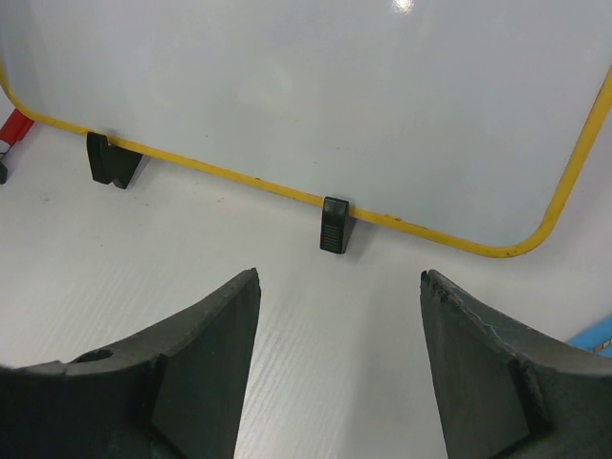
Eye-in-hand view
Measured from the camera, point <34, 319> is 10.4 in away.
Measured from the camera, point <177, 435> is 3.1 in away.
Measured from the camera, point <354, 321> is 8.8 in away.
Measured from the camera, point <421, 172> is 7.7 in away.
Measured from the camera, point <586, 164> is 9.0 in away.
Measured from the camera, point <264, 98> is 8.4 in away.
